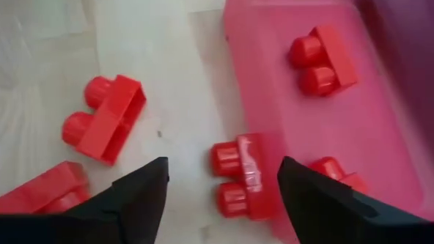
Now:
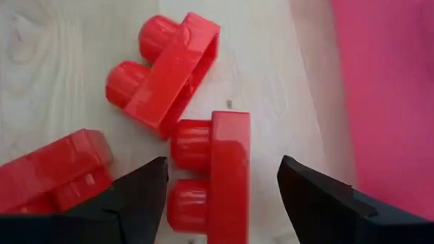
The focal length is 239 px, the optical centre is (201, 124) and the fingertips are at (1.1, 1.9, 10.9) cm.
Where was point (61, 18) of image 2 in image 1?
[23, 83]
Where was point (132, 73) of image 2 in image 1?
[81, 120]
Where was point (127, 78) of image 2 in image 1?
[77, 124]
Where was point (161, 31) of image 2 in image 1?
[100, 88]
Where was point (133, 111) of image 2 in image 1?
[83, 147]
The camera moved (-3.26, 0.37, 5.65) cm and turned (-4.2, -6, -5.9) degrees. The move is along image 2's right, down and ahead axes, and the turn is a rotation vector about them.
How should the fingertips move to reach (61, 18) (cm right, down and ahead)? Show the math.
In image 1: (23, 83)
Lens distortion: small
With the camera's turn undone = (23, 83) rotated by (4.2, 6, 5.9) degrees = (62, 52)
Parallax in y = 52 - 18 = 34 px
Pixels from centre = 52 - 124 = -72 px
Depth = (focal length * move down - pixels from centre * move ahead) / parallax = (239 * 0.37 - (-72) * 5.65) / 34 = (88.43 - (-406.8)) / 34 = 495.23 / 34 = 14.6 cm
Right of the camera ≈ -8.7 cm
Down from the camera ≈ -6.6 cm
Offset = (right, down, depth) - fingertips = (-8.7, -6.6, 14.6) - (1.1, 1.9, 10.9) = (-9.8, -8.5, 3.7) cm
Is that point where the fingertips would close? no
